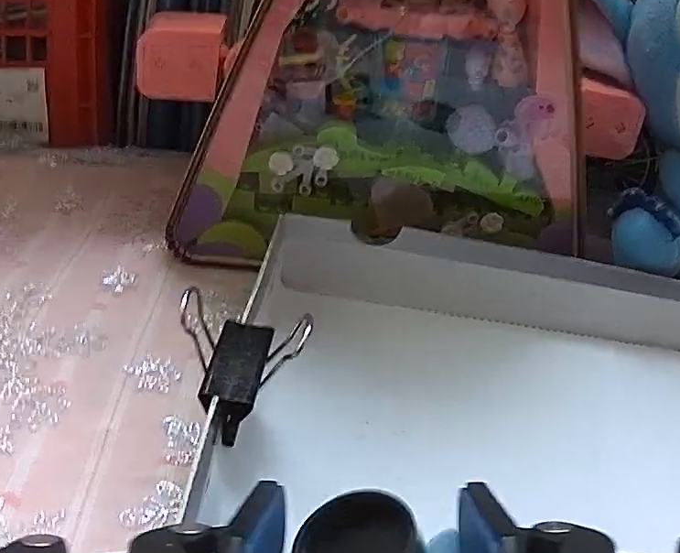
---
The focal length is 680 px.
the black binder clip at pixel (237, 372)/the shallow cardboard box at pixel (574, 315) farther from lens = The shallow cardboard box
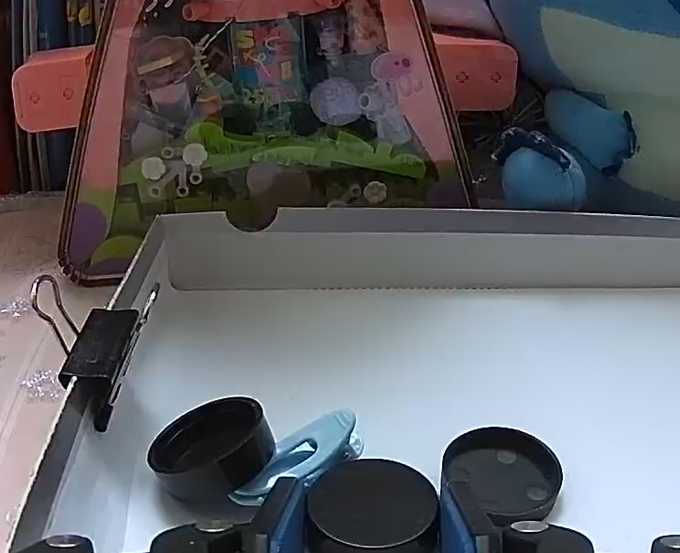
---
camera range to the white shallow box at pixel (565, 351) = 24.1cm
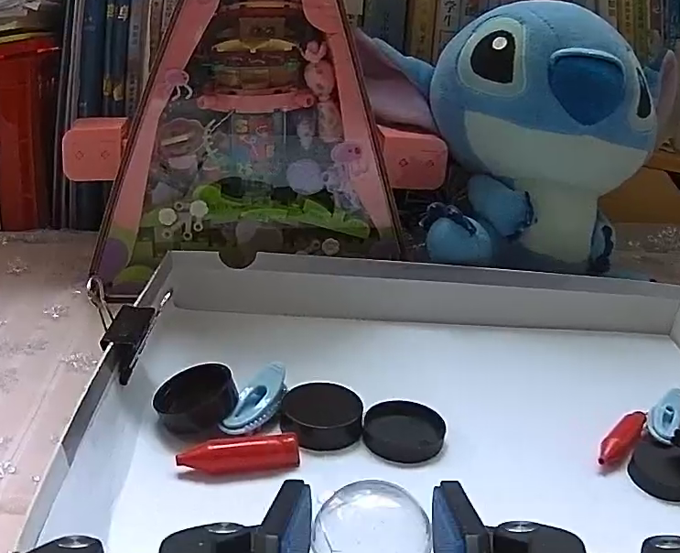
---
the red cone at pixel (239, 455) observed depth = 24.5cm
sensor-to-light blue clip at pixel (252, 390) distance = 27.7cm
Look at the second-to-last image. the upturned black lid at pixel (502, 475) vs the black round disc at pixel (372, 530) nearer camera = The black round disc
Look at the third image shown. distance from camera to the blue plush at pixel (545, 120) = 36.8cm
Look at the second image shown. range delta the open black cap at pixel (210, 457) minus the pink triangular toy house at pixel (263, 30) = -9.3cm
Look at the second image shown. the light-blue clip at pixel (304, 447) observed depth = 18.0cm
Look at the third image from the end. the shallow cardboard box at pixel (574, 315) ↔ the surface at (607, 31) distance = 14.2cm
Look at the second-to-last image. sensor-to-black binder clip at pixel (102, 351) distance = 18.2cm
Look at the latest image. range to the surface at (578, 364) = 34.4cm
